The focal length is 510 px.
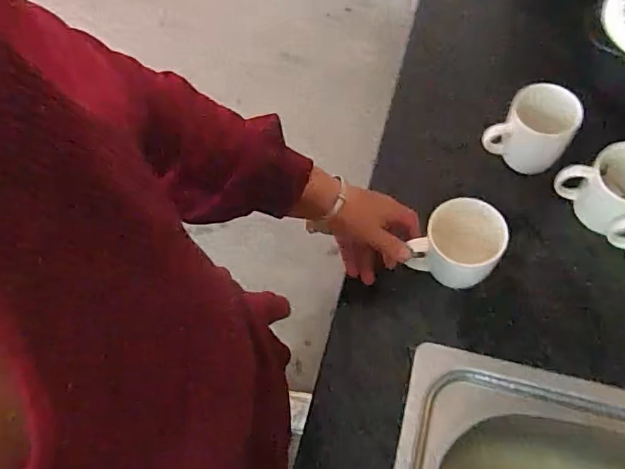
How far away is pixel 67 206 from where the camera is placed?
20.0 centimetres

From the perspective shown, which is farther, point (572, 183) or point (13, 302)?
point (572, 183)

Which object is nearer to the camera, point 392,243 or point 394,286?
point 392,243

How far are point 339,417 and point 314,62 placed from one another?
1.501 m

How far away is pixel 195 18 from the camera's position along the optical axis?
1978 millimetres

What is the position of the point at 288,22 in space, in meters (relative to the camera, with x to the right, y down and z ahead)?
(-0.083, -0.771, 1.871)

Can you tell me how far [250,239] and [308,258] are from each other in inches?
6.70

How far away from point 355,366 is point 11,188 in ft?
1.384

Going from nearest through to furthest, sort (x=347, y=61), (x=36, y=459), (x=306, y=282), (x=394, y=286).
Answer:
(x=36, y=459) < (x=394, y=286) < (x=306, y=282) < (x=347, y=61)

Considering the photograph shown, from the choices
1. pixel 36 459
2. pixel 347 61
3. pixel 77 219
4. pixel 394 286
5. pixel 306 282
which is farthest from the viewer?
pixel 347 61

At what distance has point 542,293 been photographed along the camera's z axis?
0.555m

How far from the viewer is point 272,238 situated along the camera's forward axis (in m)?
1.437

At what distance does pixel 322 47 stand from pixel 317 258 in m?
0.834

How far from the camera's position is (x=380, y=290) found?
0.569 m

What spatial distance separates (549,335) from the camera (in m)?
0.530

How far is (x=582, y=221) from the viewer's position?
57.6cm

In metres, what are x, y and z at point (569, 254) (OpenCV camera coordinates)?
(0.297, 0.024, 0.569)

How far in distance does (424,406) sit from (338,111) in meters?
1.289

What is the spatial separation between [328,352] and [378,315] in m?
0.069

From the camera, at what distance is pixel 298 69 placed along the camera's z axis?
5.880ft

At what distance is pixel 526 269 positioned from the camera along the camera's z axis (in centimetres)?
57.1

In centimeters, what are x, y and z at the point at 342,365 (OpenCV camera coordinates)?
(3.4, 14.2, 54.8)

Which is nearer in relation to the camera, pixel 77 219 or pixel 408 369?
pixel 77 219
